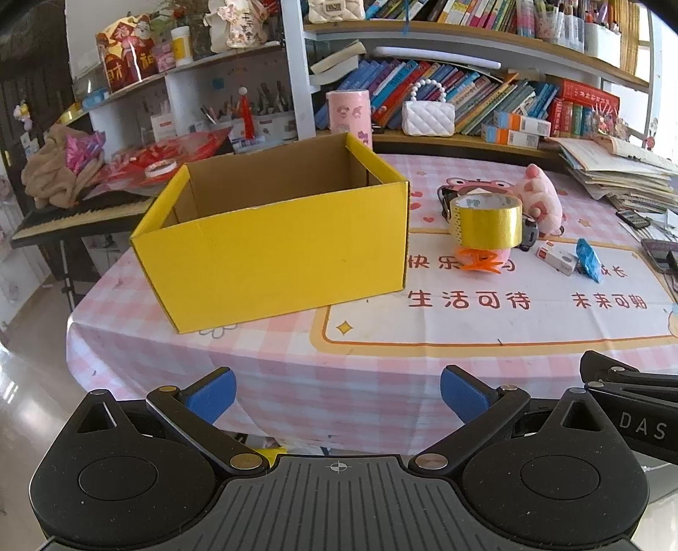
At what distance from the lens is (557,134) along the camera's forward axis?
25.74 inches

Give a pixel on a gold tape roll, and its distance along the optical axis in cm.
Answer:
(486, 221), 29.0 cm

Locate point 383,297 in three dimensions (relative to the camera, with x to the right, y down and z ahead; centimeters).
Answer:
(4.4, 0.5, 32.5)

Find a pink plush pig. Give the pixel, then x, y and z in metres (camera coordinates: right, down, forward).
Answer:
(540, 199), at (0.284, -0.131, 0.370)

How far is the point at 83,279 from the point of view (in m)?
1.408

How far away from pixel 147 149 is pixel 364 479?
1.019 meters

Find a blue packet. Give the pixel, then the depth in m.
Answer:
(589, 259), 0.310 m

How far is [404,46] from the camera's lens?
624 millimetres

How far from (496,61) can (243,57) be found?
31.10 inches

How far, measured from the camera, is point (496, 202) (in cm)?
33.9

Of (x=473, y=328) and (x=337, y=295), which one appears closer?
(x=473, y=328)

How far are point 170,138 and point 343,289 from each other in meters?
0.853

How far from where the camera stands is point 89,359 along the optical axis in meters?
0.375

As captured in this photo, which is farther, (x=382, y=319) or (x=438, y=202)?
(x=438, y=202)

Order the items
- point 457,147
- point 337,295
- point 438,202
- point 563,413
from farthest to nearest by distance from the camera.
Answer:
point 457,147 → point 438,202 → point 337,295 → point 563,413

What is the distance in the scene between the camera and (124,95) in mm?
831

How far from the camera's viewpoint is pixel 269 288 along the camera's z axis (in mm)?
289

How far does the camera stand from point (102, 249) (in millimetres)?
1152

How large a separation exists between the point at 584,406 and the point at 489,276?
0.291 m

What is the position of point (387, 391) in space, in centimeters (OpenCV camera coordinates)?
(4.1, 8.7, 26.8)

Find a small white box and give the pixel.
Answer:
(557, 257)
